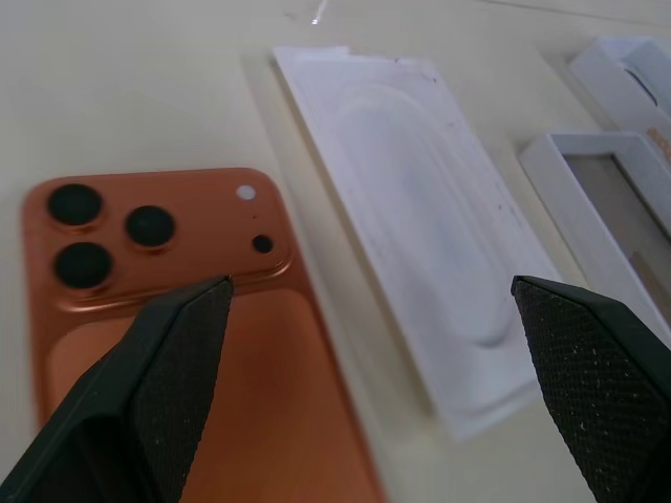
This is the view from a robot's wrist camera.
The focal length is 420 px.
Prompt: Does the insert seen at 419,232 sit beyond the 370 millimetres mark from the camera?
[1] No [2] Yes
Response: 1

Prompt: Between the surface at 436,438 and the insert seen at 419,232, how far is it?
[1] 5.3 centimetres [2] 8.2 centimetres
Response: 2

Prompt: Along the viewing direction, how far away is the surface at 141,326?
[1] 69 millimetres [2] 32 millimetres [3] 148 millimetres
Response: 1

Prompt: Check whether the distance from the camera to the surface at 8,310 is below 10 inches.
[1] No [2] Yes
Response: 2

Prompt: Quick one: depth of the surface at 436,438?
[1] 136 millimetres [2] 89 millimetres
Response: 1

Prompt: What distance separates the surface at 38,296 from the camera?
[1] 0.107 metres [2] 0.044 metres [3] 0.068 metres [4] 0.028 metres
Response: 1

